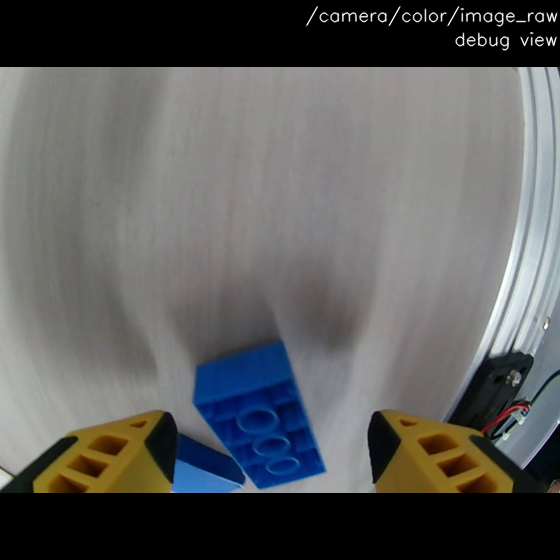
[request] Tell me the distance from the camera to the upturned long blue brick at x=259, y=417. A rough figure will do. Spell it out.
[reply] Nine centimetres.
